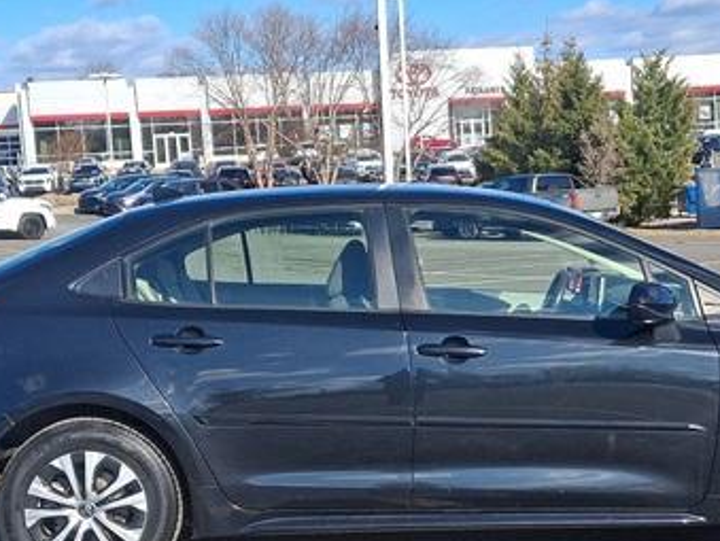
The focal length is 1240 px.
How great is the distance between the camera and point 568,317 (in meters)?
4.86

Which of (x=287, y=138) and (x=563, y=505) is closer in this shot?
(x=563, y=505)

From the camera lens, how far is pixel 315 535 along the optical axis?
5338mm

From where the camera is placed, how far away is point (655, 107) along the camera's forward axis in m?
35.5

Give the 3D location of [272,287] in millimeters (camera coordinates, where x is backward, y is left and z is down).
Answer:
(-5042, 350, 69)

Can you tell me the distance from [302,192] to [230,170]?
152 ft

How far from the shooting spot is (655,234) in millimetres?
31882

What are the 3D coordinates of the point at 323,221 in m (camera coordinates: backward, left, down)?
(-5.06, 0.14, -0.20)

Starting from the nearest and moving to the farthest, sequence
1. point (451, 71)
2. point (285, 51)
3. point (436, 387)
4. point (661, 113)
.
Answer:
point (436, 387) → point (661, 113) → point (285, 51) → point (451, 71)

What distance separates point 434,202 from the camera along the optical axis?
5.07 meters

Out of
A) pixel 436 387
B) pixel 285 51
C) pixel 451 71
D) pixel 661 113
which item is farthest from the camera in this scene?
pixel 451 71

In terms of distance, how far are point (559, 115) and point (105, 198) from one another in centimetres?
2086

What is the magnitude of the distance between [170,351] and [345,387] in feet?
2.26

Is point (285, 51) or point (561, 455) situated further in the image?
point (285, 51)

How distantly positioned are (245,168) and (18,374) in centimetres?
4823

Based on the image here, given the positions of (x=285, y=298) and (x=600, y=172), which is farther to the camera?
(x=600, y=172)

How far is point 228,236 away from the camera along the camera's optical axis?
5.07 metres

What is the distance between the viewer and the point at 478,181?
43910 mm

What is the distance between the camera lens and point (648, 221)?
117ft

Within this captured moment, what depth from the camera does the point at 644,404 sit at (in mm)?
4718

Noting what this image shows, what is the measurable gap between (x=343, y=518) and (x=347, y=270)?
3.22ft

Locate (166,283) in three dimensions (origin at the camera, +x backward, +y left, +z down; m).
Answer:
(-5.00, 0.77, 0.05)

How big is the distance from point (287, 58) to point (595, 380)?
1562 inches
